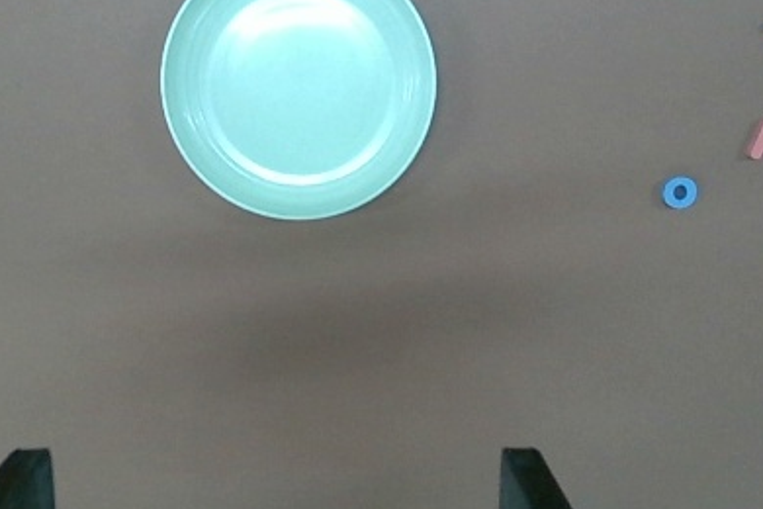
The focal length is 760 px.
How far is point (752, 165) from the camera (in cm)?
57.0
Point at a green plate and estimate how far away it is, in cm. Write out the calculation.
Pixel: (296, 71)
Edges: (161, 81), (435, 81)
Size in pixels = 435 - 161 = 274 px
Real size ≈ 19.7 cm
Depth = focal length * real size / size in pixels = 760 * 19.7 / 274 = 54.6 cm
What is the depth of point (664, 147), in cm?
57.0
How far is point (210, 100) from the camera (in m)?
0.561
